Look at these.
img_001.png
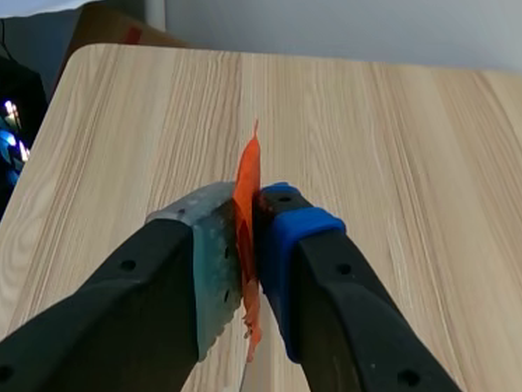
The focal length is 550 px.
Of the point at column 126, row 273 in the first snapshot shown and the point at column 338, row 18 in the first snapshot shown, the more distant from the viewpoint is the point at column 338, row 18 in the first snapshot shown.
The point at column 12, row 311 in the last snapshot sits 433 mm from the camera.
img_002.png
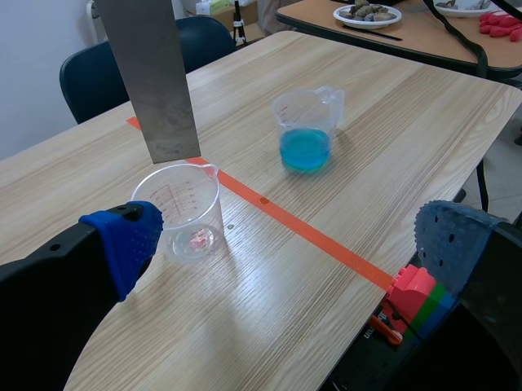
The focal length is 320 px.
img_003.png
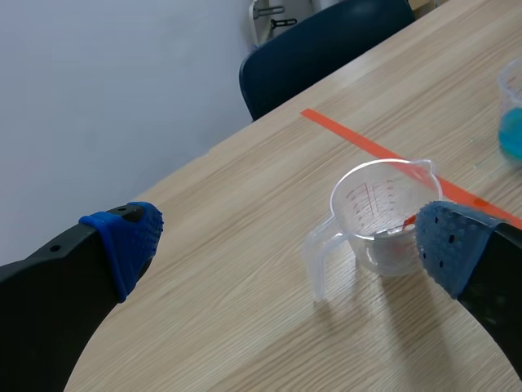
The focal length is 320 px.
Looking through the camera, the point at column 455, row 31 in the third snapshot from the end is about 730 mm away.
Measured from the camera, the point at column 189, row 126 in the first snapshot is 595 mm away.
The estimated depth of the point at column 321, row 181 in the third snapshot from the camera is 451 mm.
